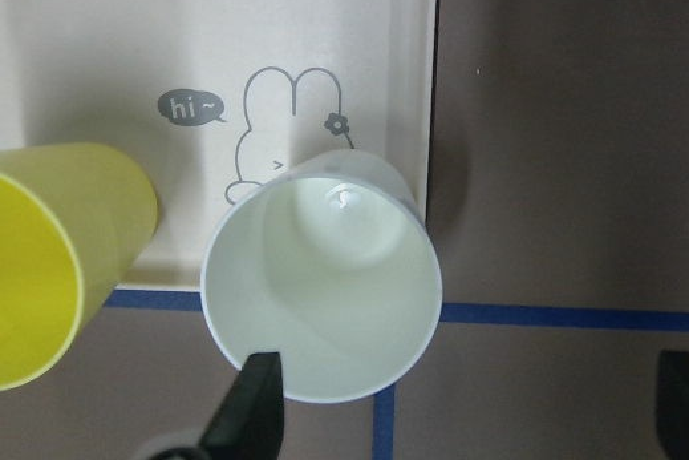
Prompt: How far does the cup seen at (77, 204) sit to either side of the jaws? Tell me briefly.
Response: Should be 12.9 centimetres left.

Prompt: How much does the wrist need to advance for the fingertips to be even with the cup seen at (77, 204)? Answer in a sentence.
Response: That'd be 4.6 centimetres.

